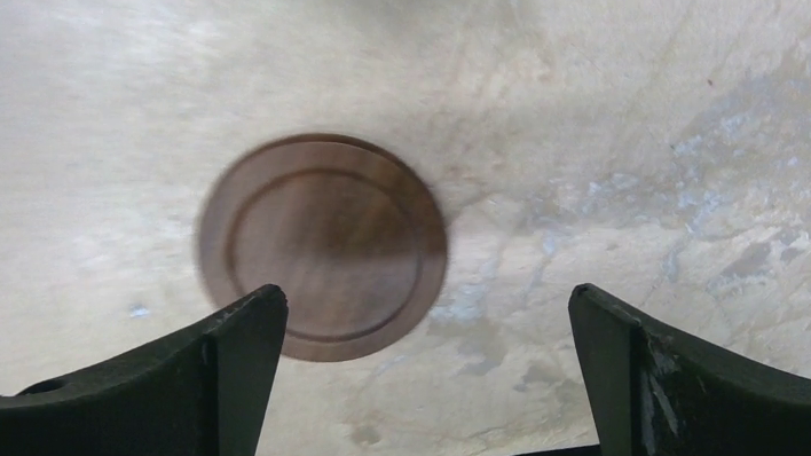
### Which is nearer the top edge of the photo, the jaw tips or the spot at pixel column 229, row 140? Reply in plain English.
The spot at pixel column 229, row 140 is closer to the top edge than the jaw tips.

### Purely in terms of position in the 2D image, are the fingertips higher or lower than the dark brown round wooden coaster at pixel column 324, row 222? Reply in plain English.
The fingertips are lower in the 2D image.

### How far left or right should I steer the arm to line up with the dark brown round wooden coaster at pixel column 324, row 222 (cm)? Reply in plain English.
The lateral shift required before the jaws line up with the dark brown round wooden coaster at pixel column 324, row 222 is 3.8 centimeters left.

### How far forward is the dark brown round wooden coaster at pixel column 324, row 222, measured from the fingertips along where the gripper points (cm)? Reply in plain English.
The along-axis distance from the fingertips to the dark brown round wooden coaster at pixel column 324, row 222 works out to 3.8 centimeters.

